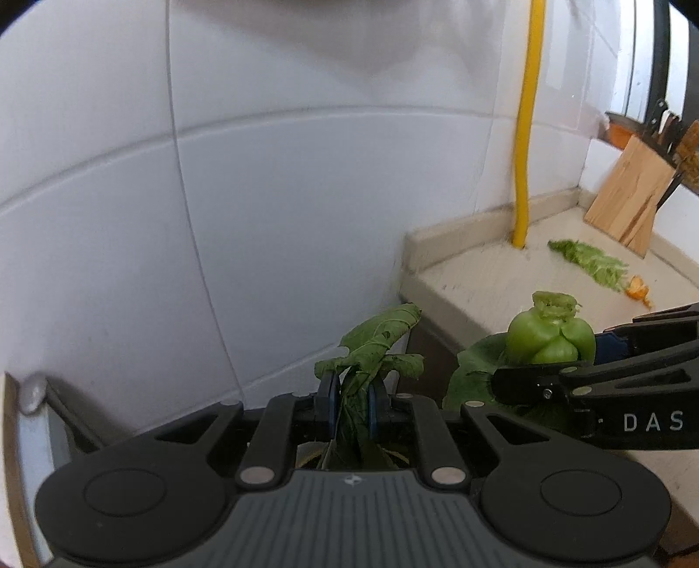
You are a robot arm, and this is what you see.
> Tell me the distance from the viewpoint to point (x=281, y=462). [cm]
6.2 cm
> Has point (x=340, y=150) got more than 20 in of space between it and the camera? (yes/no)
no
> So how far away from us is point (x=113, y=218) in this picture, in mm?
155 mm
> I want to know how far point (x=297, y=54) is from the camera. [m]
0.161 m
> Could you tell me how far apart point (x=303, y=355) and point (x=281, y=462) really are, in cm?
27.0 cm
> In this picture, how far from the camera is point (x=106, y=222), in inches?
6.0 in
